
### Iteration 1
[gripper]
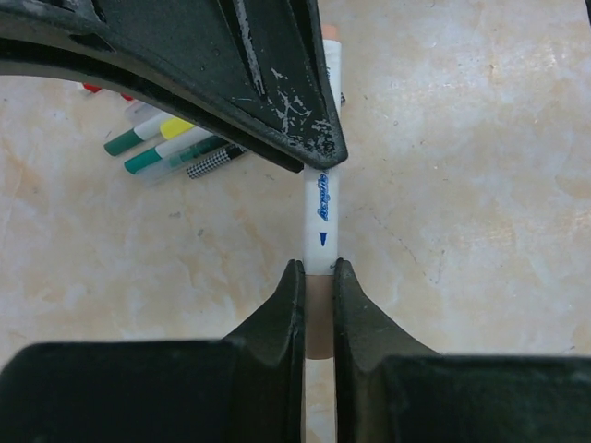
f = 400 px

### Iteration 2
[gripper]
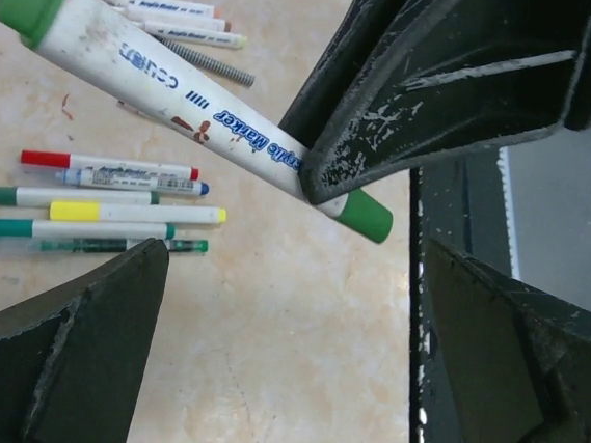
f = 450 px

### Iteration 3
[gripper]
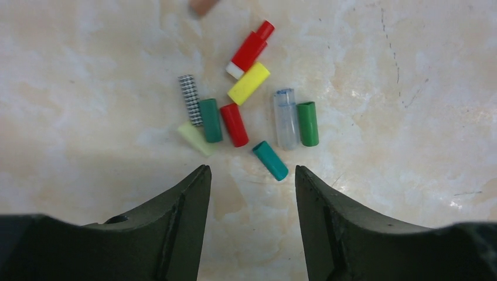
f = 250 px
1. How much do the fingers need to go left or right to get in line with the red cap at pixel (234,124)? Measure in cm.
1.3 cm to the left
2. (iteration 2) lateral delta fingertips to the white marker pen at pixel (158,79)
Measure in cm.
2.4 cm to the left

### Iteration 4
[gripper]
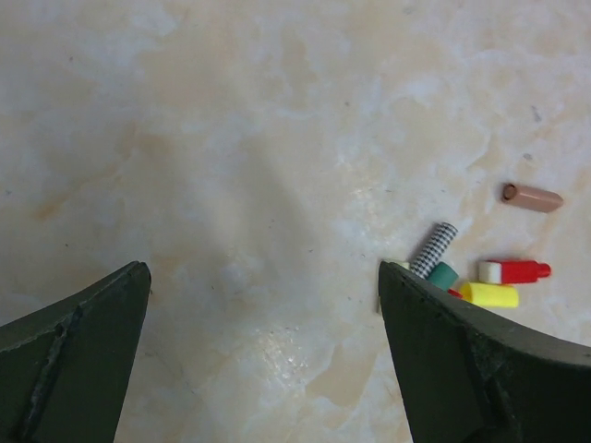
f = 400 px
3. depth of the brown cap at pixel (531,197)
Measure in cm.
roughly 22.0 cm
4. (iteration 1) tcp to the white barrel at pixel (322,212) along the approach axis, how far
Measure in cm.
roughly 1.2 cm
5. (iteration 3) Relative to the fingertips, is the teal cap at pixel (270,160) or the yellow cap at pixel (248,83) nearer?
the teal cap
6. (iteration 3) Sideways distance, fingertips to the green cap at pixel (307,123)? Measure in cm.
3.8 cm to the right
